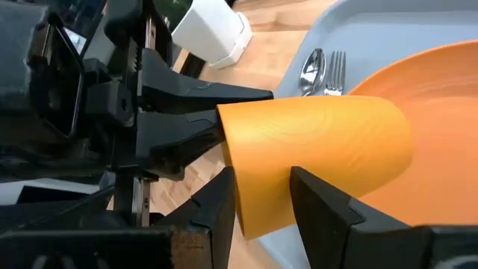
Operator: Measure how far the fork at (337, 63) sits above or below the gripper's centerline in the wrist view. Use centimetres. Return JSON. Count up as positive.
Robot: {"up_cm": 3.0}
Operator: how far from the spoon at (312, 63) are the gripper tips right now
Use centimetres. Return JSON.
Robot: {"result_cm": 27.7}
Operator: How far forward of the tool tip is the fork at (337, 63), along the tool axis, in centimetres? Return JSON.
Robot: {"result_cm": 24.6}
